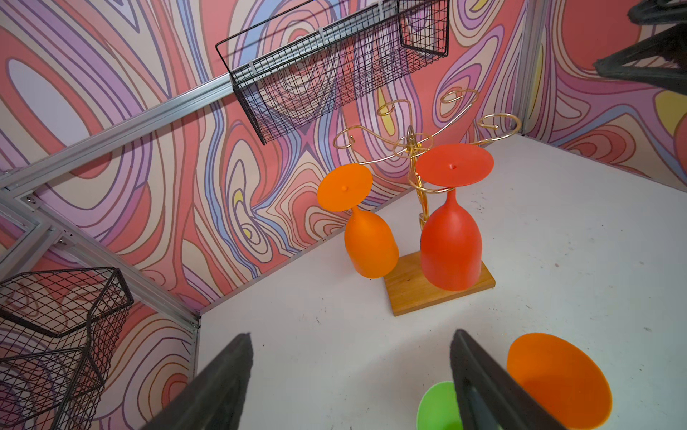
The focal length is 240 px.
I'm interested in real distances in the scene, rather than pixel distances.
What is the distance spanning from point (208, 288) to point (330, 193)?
0.583 m

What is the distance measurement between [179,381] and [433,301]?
63.3cm

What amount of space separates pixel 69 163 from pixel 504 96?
1.095m

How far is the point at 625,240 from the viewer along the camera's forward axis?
476mm

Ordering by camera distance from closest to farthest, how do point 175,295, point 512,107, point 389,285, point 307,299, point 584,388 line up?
point 584,388
point 389,285
point 307,299
point 175,295
point 512,107

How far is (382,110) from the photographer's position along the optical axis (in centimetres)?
65.1

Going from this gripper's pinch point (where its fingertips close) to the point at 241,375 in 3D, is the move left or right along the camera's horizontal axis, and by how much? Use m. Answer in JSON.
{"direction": "left", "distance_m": 0.038}

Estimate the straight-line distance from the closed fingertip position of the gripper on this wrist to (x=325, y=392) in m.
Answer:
0.456

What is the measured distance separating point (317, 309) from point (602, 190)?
2.388 feet

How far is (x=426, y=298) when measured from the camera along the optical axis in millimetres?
500

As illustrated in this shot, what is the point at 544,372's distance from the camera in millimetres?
297

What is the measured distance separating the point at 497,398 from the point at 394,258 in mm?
332

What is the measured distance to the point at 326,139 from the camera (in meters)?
0.630

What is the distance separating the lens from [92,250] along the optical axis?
1.645 feet

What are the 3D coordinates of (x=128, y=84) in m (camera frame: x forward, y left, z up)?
(0.430, 0.390, 0.213)

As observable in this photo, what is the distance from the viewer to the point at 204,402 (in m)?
0.066

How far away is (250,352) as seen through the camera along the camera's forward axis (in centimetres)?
9.6

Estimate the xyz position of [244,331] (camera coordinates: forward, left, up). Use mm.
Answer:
(605, 252, -285)

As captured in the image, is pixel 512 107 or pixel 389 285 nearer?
pixel 389 285

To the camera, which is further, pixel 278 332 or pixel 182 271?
pixel 182 271

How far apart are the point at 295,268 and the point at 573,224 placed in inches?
27.00

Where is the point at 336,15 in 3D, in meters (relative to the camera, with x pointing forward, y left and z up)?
(0.508, 0.016, 0.389)

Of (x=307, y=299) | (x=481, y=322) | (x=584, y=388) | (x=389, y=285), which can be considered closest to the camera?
(x=584, y=388)

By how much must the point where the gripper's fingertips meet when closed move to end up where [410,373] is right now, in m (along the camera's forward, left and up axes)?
(0.340, -0.121, -0.224)

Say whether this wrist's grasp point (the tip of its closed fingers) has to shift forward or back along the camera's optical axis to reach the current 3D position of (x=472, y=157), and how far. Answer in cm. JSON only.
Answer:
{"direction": "forward", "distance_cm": 16.2}

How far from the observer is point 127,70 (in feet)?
1.382
